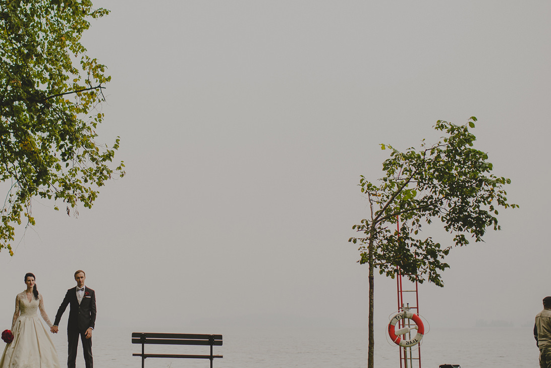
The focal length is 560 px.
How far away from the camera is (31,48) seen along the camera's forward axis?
38.2 ft

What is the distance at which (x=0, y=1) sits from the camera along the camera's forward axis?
1122 centimetres

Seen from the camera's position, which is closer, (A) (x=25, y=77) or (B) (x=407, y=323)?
(A) (x=25, y=77)

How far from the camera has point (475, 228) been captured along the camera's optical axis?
13.0 m

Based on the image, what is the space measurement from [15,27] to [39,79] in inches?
49.3

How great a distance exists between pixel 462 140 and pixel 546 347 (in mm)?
4614

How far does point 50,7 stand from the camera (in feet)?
40.6

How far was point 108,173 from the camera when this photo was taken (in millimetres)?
12584

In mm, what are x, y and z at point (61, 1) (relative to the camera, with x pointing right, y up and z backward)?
(-4591, 3917, -11676)

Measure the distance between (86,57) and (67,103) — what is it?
1278mm

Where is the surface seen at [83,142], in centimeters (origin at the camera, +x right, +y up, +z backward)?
(-424, 91, -1206)

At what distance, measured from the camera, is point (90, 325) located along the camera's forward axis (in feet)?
39.2

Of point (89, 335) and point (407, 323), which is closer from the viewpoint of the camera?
point (89, 335)

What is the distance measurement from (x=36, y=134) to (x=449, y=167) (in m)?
9.18

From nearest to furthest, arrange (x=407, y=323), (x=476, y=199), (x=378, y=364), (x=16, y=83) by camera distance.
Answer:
(x=16, y=83), (x=476, y=199), (x=407, y=323), (x=378, y=364)

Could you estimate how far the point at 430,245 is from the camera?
1322 centimetres

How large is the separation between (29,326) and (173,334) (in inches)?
184

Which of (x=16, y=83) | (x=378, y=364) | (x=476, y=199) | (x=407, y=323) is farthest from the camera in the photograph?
(x=378, y=364)

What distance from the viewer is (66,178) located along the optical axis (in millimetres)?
12337

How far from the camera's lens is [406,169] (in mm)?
13031

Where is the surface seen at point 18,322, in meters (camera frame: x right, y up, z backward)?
(-5.29, -2.85, -11.14)

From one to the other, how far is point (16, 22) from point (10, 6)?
0.45m

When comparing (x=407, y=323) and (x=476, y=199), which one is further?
(x=407, y=323)
